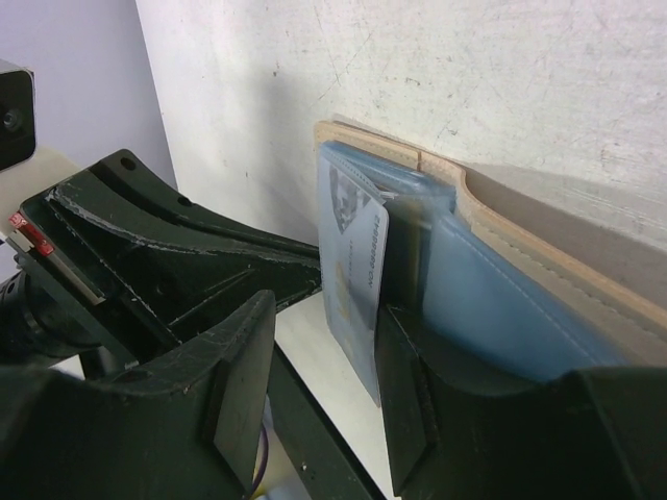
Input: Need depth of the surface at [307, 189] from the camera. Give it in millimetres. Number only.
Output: 209
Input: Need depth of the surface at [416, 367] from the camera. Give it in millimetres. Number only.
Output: 82
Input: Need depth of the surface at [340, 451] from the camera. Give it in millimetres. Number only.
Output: 279
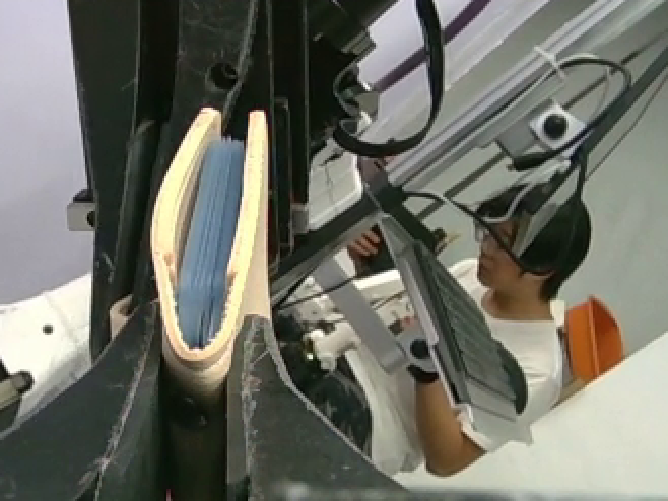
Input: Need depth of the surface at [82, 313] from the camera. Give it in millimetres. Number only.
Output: 513
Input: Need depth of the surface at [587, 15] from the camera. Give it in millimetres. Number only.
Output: 805
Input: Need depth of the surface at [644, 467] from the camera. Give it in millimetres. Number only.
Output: 2505
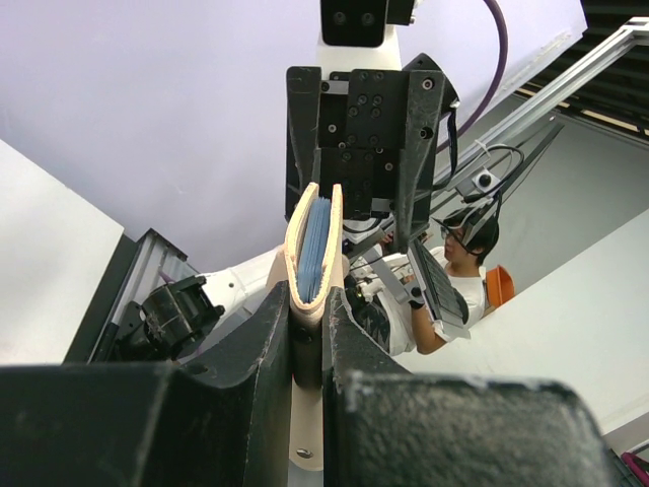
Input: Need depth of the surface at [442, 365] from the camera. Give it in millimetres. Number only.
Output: 2574
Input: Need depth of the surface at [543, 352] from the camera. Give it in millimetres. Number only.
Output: 2312
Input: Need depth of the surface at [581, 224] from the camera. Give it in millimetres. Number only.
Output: 2854
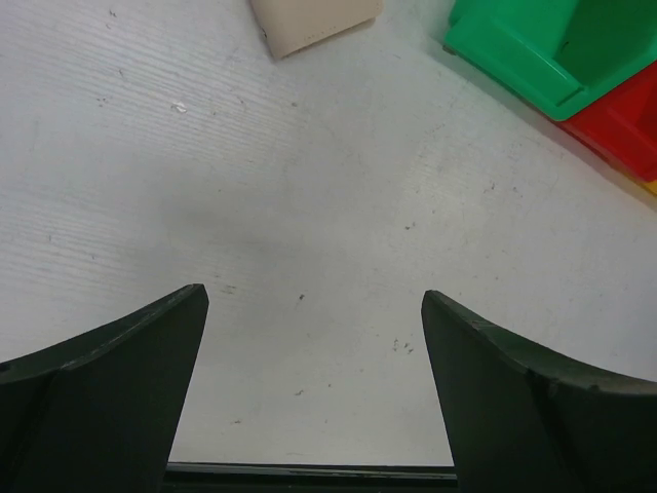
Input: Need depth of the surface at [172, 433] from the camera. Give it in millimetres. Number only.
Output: 123
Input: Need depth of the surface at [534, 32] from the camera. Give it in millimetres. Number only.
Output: 308
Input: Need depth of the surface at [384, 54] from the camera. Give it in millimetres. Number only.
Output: 275
